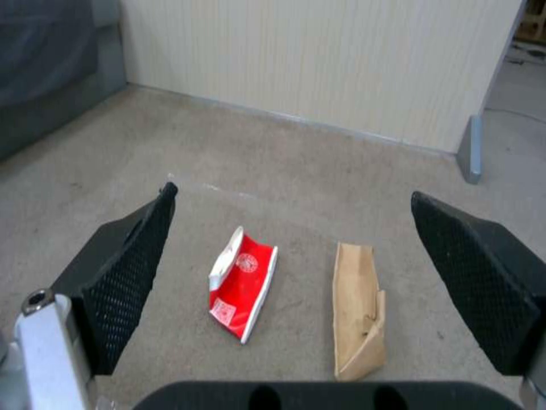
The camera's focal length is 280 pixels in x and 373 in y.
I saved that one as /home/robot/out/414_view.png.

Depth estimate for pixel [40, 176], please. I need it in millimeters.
657
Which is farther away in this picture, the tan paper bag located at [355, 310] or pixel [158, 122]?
pixel [158, 122]
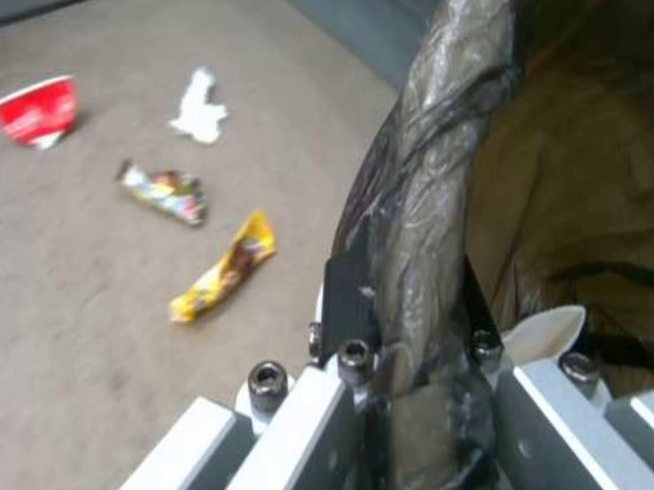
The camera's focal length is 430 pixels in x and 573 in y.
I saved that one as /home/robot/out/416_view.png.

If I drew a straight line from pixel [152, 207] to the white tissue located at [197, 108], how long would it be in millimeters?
236
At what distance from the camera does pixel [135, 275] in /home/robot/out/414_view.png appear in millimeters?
90
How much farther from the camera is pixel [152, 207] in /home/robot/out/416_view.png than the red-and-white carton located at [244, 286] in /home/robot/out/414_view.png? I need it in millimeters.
366
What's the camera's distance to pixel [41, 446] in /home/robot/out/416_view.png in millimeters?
582
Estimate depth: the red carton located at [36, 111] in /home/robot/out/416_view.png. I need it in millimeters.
977
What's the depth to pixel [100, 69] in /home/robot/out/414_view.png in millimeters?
921
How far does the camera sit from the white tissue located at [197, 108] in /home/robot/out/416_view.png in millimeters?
994
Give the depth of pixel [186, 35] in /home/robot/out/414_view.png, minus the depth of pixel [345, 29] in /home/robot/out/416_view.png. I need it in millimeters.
-168
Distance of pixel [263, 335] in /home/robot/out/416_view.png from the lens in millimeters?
661
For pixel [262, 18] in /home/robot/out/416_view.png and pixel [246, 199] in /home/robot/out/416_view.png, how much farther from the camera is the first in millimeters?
463
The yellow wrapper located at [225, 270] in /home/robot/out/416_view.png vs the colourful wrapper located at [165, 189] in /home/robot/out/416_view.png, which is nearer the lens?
yellow wrapper
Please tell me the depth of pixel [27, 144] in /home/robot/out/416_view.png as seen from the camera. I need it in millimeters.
994
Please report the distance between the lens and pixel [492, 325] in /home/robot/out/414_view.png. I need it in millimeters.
79
